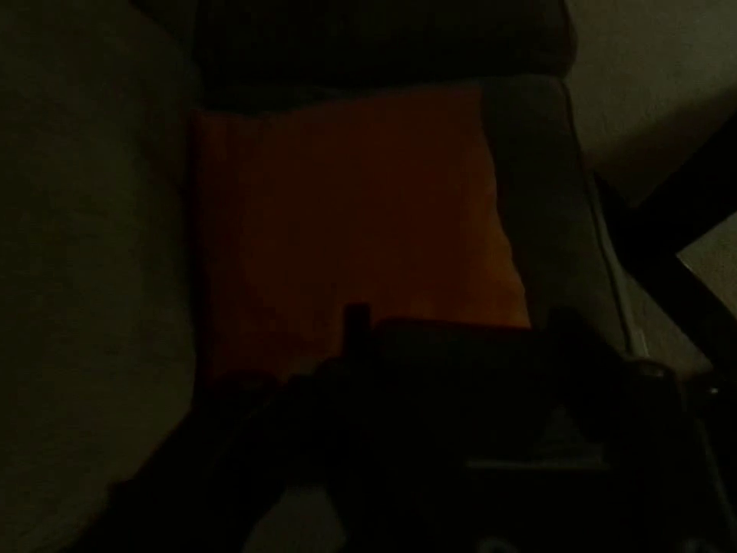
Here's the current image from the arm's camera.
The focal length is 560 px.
Measure the orange pillow near (x=350, y=215) to pixel (x=718, y=253), straight line.

Approx. 99.2 cm.

How far does the orange pillow near (x=350, y=215) lie from the point of view of this shot?

Approx. 62.4 cm.

Given pixel (x=718, y=253) and pixel (x=37, y=243), return the one closer to the camera.

Pixel (x=37, y=243).

What's the camera depth reading for pixel (x=579, y=97)?

Approx. 128.6 cm.

Is pixel (x=721, y=271) less than 57 cm out from the lens?

Nope.

When you look at this picture and think about how far things are from the camera, which would you say is nearer, pixel (x=422, y=106) or pixel (x=569, y=186)?

Pixel (x=422, y=106).

Work out how far pixel (x=422, y=106) is from pixel (x=37, y=243).

Approx. 45.6 cm.

